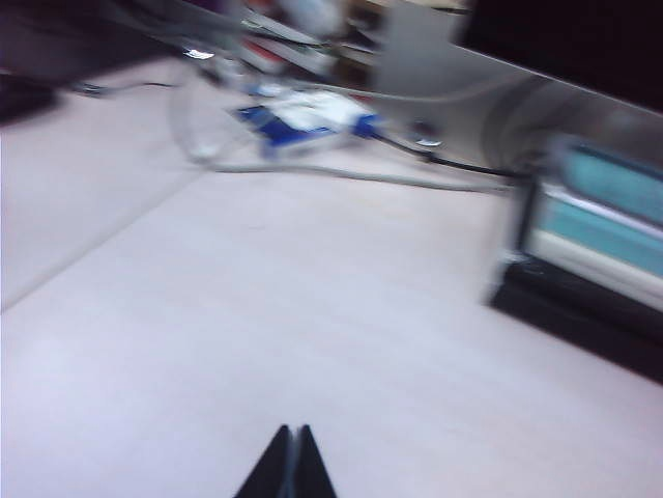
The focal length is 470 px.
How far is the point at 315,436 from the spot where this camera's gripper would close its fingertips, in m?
0.24

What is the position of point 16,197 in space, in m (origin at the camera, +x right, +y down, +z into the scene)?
(-0.292, -0.045, 0.429)

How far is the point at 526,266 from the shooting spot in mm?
422

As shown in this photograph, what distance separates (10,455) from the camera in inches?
10.60

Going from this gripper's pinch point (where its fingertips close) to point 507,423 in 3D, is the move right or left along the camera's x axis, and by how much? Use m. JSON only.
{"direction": "right", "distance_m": 0.135}

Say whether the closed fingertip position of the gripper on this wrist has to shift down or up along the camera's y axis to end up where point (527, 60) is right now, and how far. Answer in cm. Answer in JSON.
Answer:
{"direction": "up", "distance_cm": 20.0}

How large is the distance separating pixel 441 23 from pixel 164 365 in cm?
50.4

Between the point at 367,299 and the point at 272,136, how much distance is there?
0.819 feet

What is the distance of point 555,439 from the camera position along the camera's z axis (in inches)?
13.76

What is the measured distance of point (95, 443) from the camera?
284 mm

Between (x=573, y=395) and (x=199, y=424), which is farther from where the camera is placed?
(x=573, y=395)

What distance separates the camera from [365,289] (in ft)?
1.40

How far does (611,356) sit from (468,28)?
31.4 centimetres

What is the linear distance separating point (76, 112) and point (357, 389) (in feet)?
1.52

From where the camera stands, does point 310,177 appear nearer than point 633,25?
No

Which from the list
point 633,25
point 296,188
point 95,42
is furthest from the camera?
point 95,42

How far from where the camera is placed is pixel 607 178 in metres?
0.47

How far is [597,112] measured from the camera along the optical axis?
0.56 metres

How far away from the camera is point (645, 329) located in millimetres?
402

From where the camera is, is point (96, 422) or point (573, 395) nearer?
point (96, 422)

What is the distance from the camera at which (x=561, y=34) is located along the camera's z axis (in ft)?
1.29

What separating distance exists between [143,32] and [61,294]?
0.54 metres

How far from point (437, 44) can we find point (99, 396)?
0.54 metres

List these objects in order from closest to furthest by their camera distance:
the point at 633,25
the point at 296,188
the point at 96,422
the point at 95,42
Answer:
the point at 96,422 < the point at 633,25 < the point at 296,188 < the point at 95,42

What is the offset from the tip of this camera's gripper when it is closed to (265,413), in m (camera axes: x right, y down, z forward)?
(-0.040, 0.075, 0.224)

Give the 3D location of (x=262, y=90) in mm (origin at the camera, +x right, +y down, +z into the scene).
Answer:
(-107, -225, 678)

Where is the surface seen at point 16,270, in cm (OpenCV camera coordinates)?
(-25.0, 1.8, 36.9)
